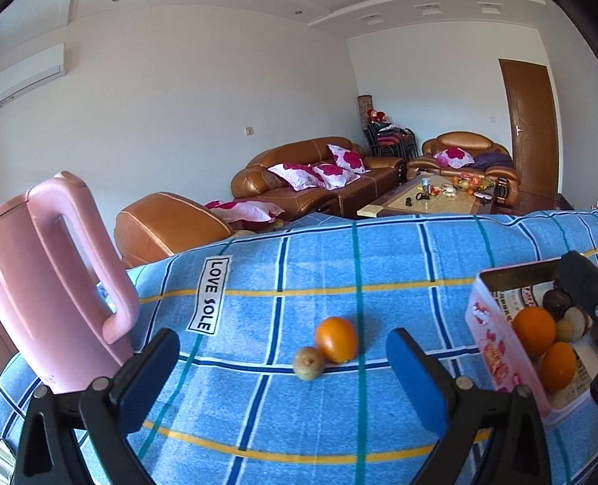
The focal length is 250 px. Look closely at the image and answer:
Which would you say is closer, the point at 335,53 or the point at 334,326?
the point at 334,326

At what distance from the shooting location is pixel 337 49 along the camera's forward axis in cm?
329.3

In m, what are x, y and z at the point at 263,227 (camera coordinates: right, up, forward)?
(-0.189, 0.080, 1.327)

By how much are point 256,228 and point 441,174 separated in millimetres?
2470

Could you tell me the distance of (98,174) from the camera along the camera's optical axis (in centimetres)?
147.1

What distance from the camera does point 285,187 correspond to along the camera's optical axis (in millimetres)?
2240

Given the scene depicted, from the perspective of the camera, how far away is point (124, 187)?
166.0 centimetres

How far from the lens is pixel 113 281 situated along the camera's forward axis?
169 millimetres

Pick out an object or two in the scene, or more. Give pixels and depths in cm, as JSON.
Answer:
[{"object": "kiwi", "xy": [308, 362], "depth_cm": 17.1}, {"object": "orange", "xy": [336, 339], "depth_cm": 18.4}]

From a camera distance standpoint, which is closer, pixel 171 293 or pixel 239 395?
pixel 239 395

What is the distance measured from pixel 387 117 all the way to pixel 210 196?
10.688 feet

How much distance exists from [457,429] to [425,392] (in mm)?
26

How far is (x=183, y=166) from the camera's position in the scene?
6.615 ft

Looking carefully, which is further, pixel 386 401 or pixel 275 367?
pixel 275 367

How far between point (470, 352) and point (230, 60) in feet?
9.77

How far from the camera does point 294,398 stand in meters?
0.16

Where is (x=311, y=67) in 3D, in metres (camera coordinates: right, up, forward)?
(0.229, 2.541, 2.957)

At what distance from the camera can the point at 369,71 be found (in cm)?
350.3
